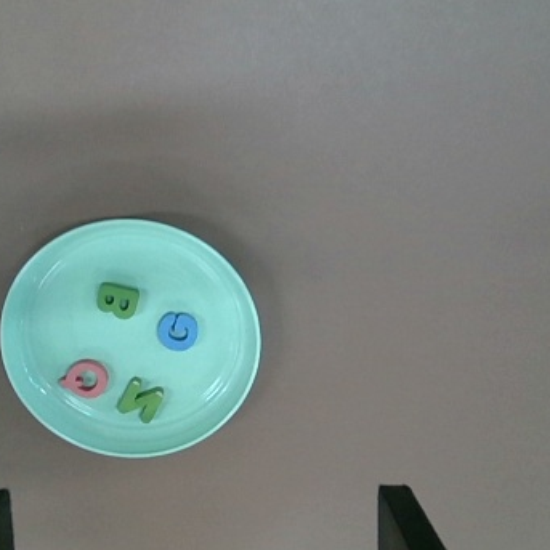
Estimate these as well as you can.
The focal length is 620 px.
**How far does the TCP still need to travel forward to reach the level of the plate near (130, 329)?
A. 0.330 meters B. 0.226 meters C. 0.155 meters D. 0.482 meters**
A. 0.330 meters

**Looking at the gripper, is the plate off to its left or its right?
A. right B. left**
B. left

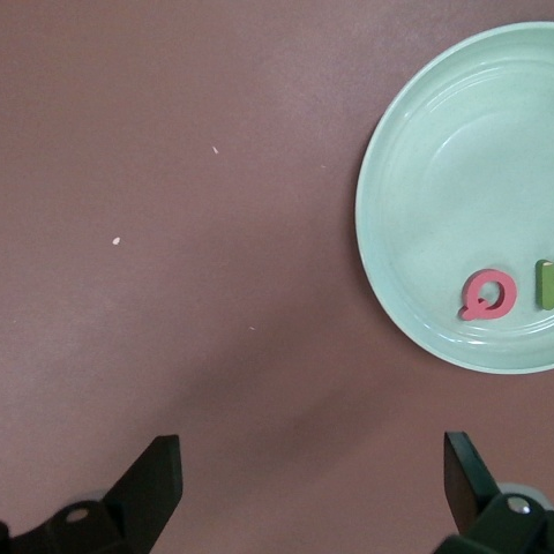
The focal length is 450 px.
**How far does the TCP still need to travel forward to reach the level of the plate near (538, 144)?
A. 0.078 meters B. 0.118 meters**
B. 0.118 meters

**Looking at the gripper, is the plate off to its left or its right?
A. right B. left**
A. right

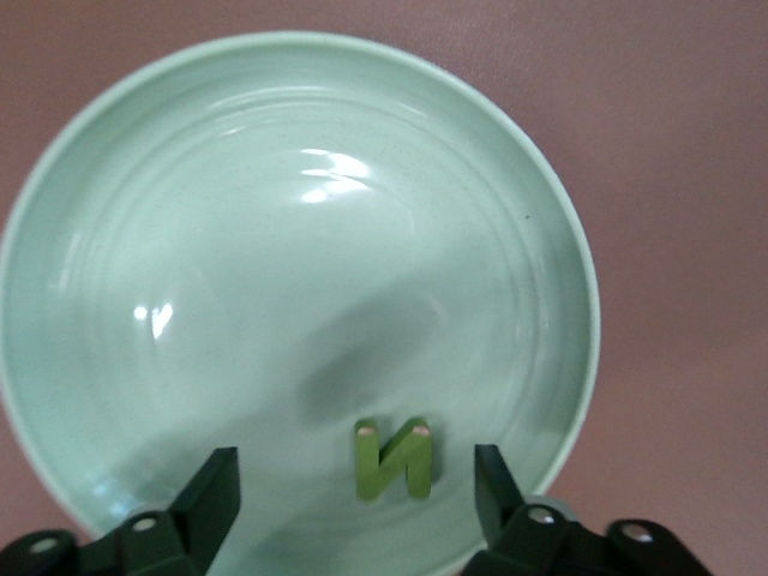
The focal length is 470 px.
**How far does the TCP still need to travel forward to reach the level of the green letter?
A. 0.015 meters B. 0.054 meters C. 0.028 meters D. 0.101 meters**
A. 0.015 meters

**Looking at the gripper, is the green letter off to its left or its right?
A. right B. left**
A. right

